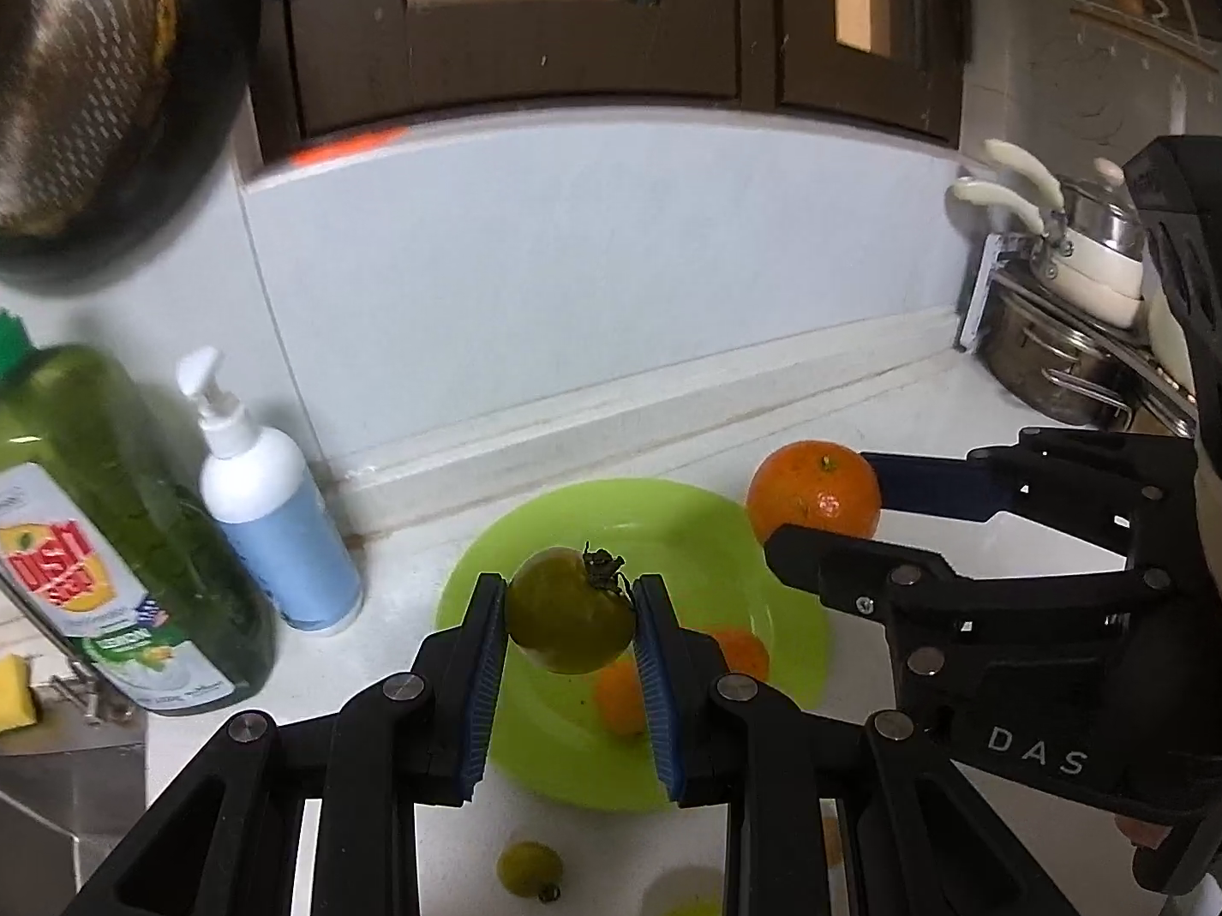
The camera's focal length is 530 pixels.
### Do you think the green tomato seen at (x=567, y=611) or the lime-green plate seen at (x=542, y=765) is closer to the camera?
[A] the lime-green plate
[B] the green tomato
B

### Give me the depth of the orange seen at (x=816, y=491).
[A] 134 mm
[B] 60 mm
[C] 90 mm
A

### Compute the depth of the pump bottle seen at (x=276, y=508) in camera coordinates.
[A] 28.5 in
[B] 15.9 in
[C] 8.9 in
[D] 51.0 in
C

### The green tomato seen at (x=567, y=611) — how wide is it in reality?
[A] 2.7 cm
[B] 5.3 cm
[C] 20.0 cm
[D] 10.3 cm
A

